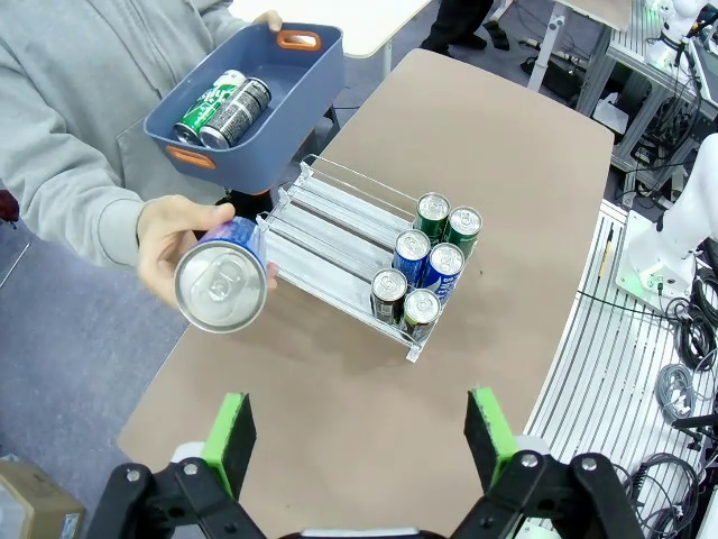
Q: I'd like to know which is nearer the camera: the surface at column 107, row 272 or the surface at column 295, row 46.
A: When the surface at column 107, row 272 and the surface at column 295, row 46 are compared by distance to the camera, the closer is the surface at column 295, row 46.
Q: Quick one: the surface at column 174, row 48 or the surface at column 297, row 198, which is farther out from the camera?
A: Measured from the camera, the farther of the surface at column 297, row 198 and the surface at column 174, row 48 is the surface at column 297, row 198.
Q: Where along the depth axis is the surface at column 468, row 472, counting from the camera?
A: The z-distance from the camera to the surface at column 468, row 472 is 0.575 meters.
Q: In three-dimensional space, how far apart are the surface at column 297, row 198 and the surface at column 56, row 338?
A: The estimated distance from the surface at column 56, row 338 to the surface at column 297, row 198 is 1.669 meters.
